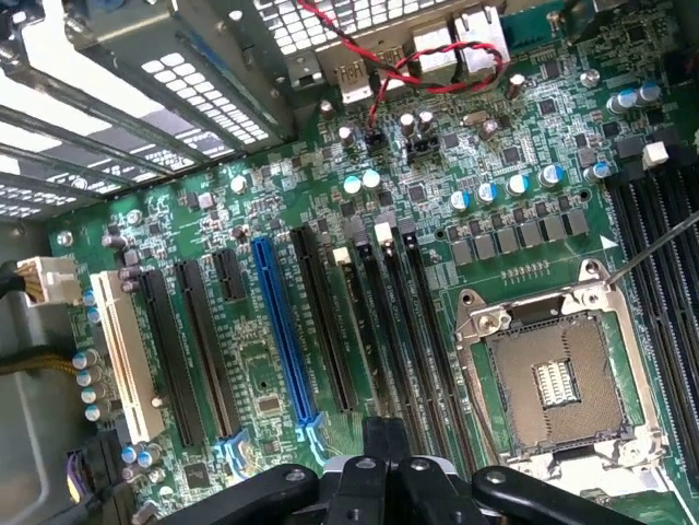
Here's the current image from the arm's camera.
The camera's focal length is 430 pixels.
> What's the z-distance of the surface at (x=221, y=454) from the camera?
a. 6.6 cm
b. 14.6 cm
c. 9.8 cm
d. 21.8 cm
d
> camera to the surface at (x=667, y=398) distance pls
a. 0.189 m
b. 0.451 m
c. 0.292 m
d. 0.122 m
a
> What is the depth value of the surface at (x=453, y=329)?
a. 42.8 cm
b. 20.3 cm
b
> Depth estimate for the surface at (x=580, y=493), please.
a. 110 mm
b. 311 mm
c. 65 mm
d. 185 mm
d
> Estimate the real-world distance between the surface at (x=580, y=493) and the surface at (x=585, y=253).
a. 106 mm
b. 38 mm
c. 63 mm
a
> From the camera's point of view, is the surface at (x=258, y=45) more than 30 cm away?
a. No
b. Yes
a
